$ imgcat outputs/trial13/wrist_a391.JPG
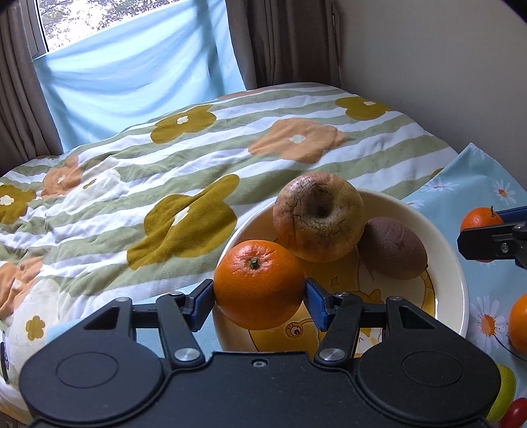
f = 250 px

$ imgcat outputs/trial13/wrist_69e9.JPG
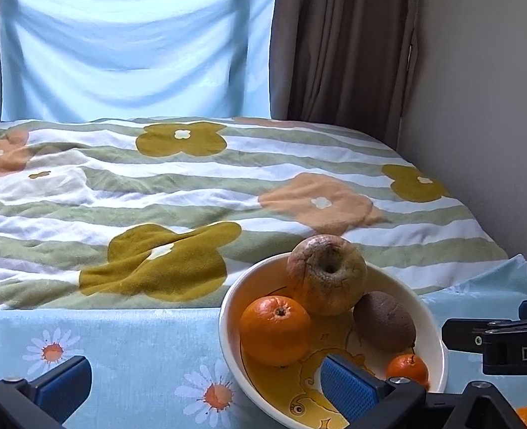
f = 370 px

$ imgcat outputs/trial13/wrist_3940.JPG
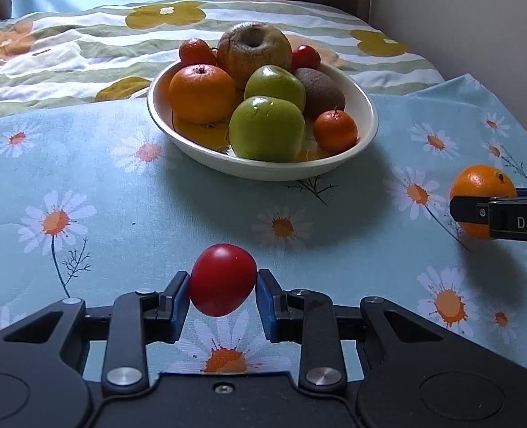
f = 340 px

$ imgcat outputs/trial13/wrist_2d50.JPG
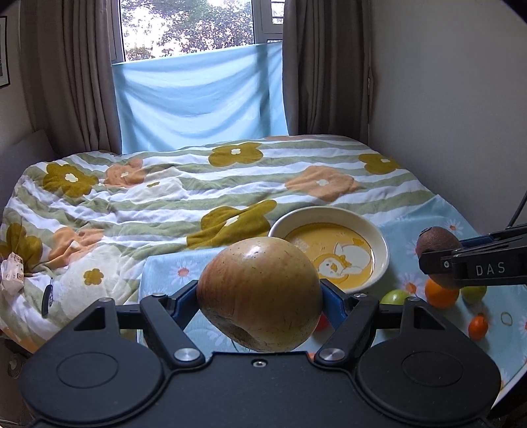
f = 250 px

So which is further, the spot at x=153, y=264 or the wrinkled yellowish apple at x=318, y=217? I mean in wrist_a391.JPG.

The spot at x=153, y=264.

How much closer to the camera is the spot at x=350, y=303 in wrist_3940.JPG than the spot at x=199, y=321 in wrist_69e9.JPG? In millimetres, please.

117 millimeters.

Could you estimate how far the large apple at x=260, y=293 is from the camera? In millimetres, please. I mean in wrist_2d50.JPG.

Roughly 105 millimeters.

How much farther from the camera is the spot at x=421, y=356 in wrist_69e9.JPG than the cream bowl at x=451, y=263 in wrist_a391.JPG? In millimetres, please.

137 millimeters.

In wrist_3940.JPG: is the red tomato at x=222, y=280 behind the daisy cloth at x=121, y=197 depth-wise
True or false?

False.

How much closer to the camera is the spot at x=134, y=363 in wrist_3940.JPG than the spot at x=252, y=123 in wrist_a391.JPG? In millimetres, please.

719 millimeters.

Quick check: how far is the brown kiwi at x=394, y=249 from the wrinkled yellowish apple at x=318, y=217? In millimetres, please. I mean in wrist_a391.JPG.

Roughly 65 millimeters.

